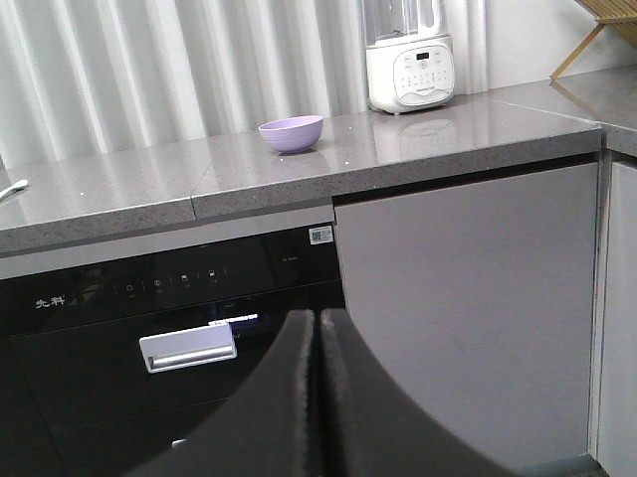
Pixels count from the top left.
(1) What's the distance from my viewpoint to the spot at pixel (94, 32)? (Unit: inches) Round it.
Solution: 53 inches.
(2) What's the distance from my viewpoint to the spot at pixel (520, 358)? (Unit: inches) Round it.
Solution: 39 inches.
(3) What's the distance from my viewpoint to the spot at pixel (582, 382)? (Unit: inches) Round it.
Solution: 40 inches.
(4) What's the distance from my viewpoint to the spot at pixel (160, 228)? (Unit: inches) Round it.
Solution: 33 inches.
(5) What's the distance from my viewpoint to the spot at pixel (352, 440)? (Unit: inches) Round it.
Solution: 3 inches.
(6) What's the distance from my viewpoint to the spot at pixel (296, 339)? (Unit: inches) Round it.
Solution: 4 inches.
